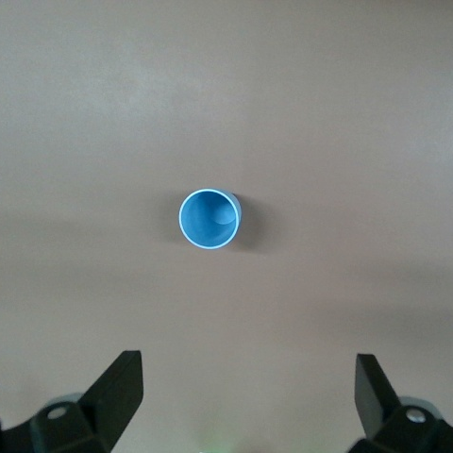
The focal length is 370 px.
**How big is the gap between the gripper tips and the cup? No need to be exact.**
Approximately 427 mm.

